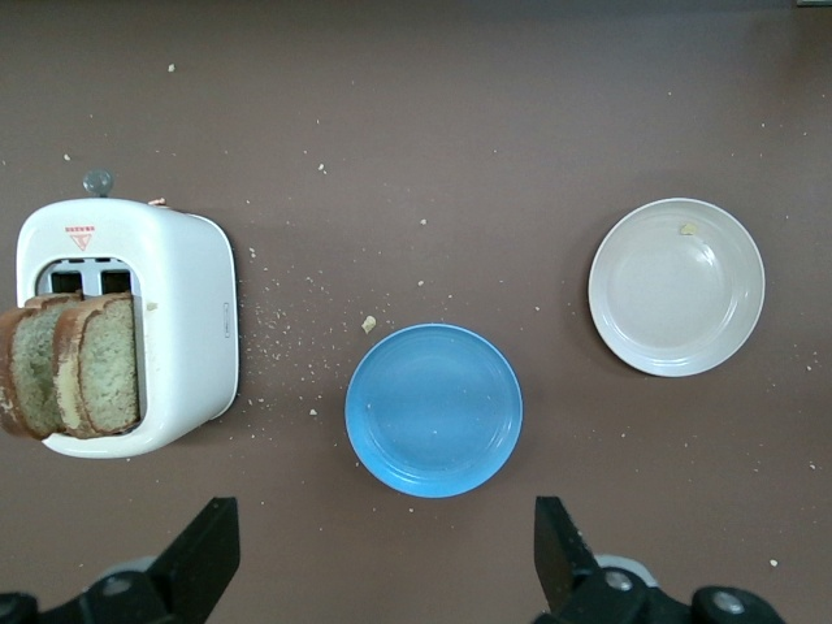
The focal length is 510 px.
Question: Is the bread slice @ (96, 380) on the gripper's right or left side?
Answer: Left.

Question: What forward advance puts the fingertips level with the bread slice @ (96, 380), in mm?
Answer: Roughly 211 millimeters.

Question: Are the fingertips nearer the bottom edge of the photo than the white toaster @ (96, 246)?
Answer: Yep.

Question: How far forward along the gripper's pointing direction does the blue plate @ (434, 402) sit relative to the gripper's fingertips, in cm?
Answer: Roughly 41.3 centimeters.

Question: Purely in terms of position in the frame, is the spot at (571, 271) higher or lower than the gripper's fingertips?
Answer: Higher.

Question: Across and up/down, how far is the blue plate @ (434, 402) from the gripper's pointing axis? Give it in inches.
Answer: Right by 1.0 inches / down by 2.8 inches.

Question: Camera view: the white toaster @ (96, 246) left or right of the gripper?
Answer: Left.

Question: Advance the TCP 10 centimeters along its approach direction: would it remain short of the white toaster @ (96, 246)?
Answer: Yep.

